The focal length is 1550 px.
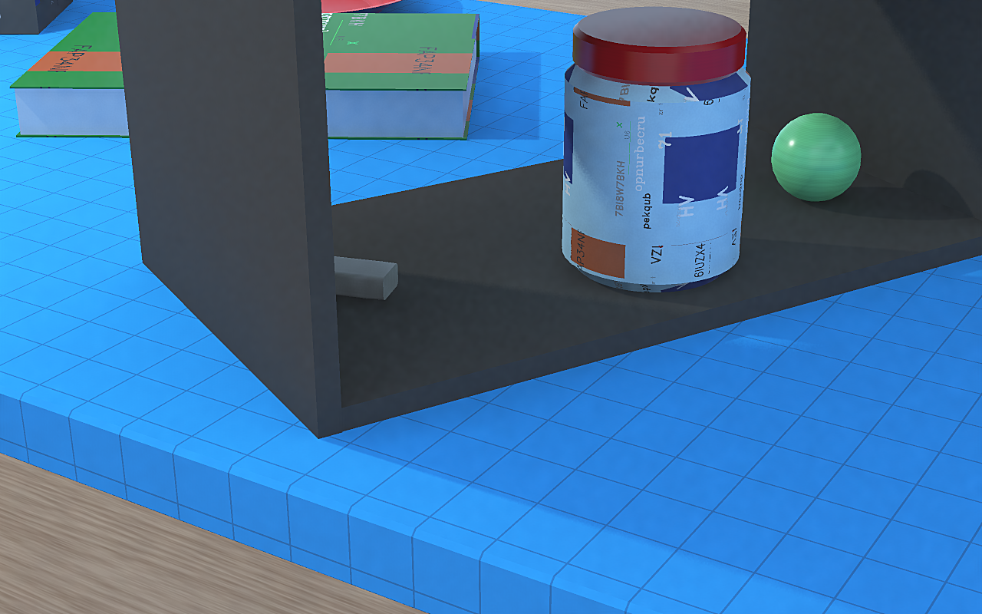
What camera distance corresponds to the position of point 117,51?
0.879 m

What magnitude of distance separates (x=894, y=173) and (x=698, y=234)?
0.169 meters

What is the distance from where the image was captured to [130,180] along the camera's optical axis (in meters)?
0.765

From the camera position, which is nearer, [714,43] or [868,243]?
[714,43]

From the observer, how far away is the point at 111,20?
946mm

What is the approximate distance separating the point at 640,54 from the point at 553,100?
312mm

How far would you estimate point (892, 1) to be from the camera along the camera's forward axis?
0.704m

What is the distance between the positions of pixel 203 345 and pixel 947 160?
0.341m

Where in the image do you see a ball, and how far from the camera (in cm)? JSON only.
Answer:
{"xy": [816, 157], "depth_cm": 68.3}

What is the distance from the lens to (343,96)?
2.670 ft

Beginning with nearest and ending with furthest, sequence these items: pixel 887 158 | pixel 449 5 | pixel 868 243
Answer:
1. pixel 868 243
2. pixel 887 158
3. pixel 449 5

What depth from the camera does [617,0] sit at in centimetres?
499.8

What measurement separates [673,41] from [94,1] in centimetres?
64.8

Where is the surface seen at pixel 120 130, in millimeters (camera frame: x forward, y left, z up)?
(826, 197, 94)

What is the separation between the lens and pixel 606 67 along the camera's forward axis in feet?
1.912

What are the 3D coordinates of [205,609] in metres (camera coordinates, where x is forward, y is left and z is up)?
(1.975, 0.363, -0.386)

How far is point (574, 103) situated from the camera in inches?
23.59
